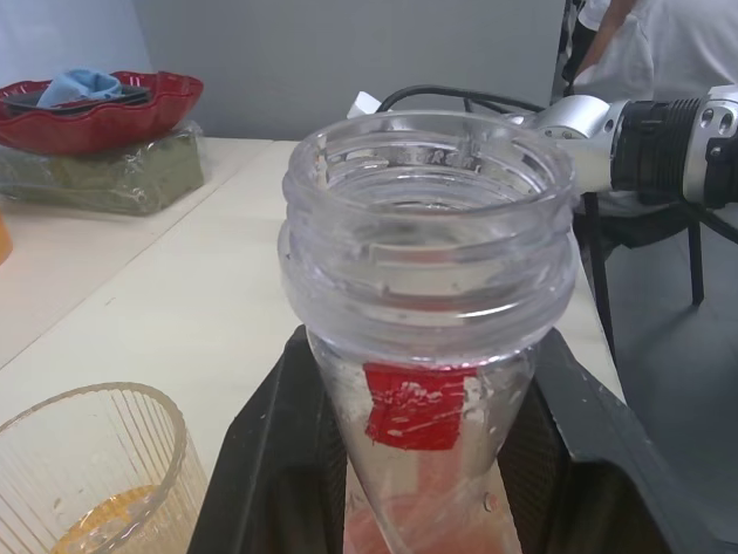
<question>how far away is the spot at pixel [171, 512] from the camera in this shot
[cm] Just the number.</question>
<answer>13.4</answer>
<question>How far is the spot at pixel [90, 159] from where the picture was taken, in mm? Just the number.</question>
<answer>462</answer>
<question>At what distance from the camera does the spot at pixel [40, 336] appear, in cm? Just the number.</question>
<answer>32.6</answer>
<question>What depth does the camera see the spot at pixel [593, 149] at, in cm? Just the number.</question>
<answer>29.1</answer>
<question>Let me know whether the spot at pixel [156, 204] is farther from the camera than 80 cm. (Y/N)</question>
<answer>N</answer>
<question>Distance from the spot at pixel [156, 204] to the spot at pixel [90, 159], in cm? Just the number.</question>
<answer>7.4</answer>
